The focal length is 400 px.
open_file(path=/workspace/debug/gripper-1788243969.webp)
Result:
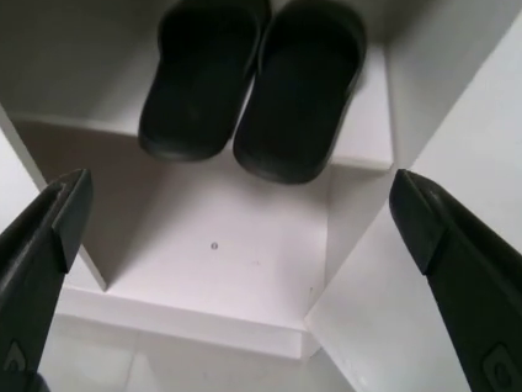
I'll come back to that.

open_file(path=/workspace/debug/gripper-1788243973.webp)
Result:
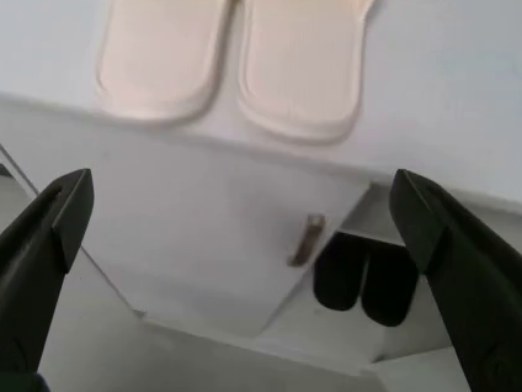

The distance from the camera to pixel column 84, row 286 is 88.5 cm.
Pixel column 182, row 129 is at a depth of 25.4 cm.
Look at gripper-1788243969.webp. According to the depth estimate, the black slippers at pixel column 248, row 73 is 31.7 cm from the camera.
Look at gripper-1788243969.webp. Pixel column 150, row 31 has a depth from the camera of 38.2 cm.
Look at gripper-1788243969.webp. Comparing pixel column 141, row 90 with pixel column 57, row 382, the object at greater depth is pixel column 57, row 382.
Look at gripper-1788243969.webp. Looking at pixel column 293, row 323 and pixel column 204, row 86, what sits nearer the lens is pixel column 204, row 86.
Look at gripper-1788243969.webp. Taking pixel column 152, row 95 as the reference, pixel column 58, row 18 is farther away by 7.5 cm.
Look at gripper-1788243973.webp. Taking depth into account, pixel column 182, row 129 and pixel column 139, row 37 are 7.1 cm apart.
